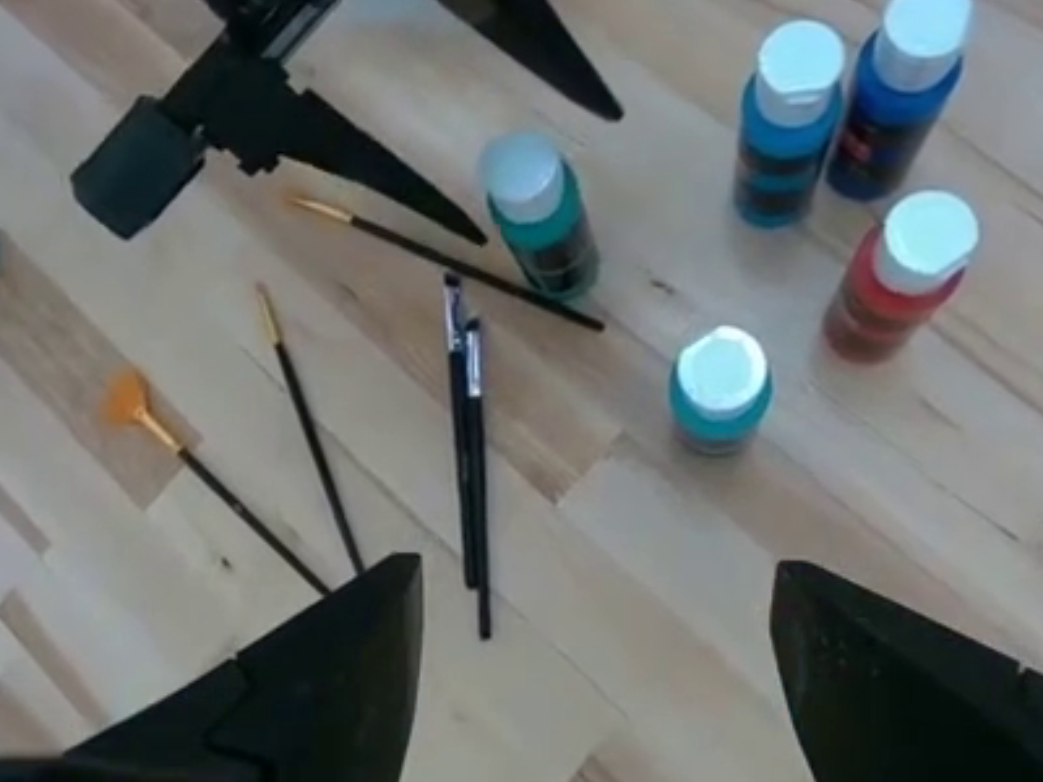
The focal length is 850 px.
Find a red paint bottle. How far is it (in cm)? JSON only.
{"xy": [906, 269], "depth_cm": 25.4}
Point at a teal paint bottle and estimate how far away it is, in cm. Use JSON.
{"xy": [530, 181], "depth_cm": 27.7}
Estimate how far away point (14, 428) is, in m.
0.423
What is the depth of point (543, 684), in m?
0.353
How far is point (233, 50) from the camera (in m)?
0.222
